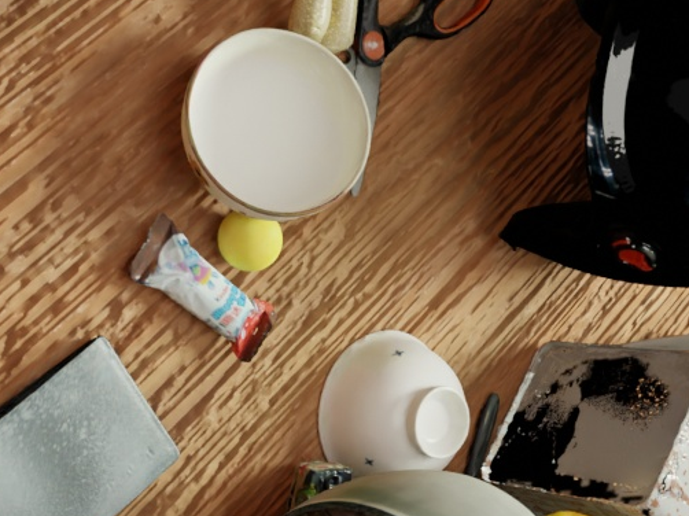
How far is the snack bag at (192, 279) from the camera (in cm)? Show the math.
Endpoints: (142, 243), (266, 335)
True span ~ 9.5 cm
Span in pixels = sqrt((266 - 142)**2 + (335 - 243)**2) = 154 px
Focal length ~ 1260 px
Depth = focal length * true span / span in pixels = 1260 * 9.5 / 154 = 77.7 cm
